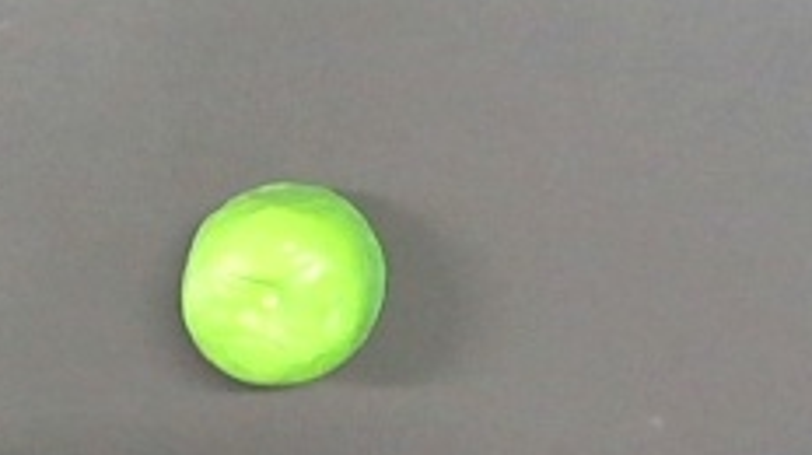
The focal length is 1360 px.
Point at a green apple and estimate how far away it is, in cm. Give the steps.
Position in the image: (281, 285)
Opposite edges: (180, 285), (386, 285)
Span in pixels = 386 - 180 = 206 px
True span ≈ 7.8 cm
Distance = focal length * true span / span in pixels = 1360 * 7.8 / 206 = 51.5 cm
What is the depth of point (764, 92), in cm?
53.3
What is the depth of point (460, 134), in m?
0.541
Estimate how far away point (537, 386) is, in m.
0.565
